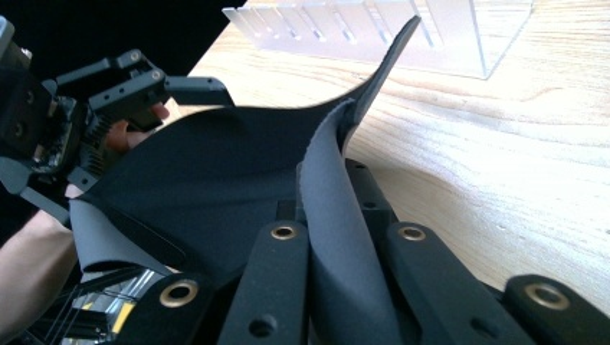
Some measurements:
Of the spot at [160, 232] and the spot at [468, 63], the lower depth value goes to the spot at [160, 232].
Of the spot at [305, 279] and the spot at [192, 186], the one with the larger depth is the spot at [192, 186].
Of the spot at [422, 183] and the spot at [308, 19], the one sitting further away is the spot at [308, 19].
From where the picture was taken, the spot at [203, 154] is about 18.1 cm away.
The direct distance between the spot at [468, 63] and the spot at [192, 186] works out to 19.0 cm.
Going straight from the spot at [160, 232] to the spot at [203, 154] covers 4.8 cm.
